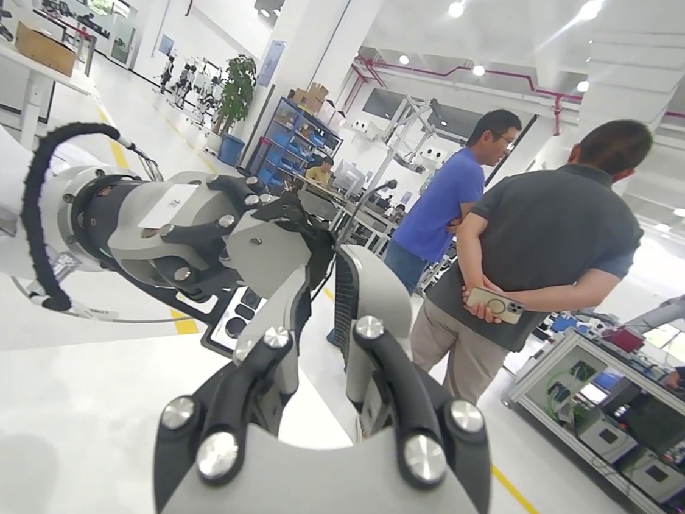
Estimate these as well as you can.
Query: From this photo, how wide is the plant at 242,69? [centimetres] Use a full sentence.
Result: The physical width of the plant at 242,69 comes out to 53cm.
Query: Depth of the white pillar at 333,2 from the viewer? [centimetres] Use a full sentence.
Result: The white pillar at 333,2 appears at a camera distance of 448cm.
